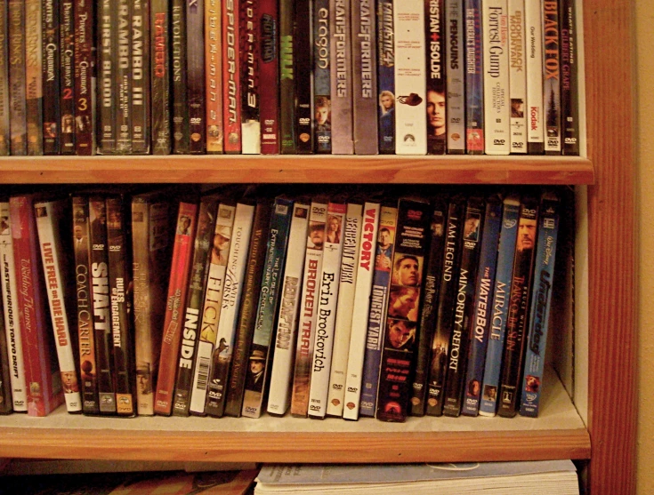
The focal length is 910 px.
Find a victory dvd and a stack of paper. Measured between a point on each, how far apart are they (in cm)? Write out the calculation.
Victory dvd: at (360, 310), depth ≈ 79.5 cm
Stack of paper: at (420, 479), depth ≈ 76.7 cm
Gap across the image ≈ 14.9 cm
Depth gap = 79.5 - 76.7 = 2.8 cm
Distance = sqrt(gap across the image^2 + depth gap^2) = sqrt(14.9^2 + 2.8^2) = 15.2 cm
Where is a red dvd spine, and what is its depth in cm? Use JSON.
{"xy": [174, 307], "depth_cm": 81.1}
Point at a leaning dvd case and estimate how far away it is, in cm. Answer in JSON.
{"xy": [404, 308], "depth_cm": 79.2}
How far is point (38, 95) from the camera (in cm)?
79.0
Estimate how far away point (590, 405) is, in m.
0.76
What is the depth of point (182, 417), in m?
0.82
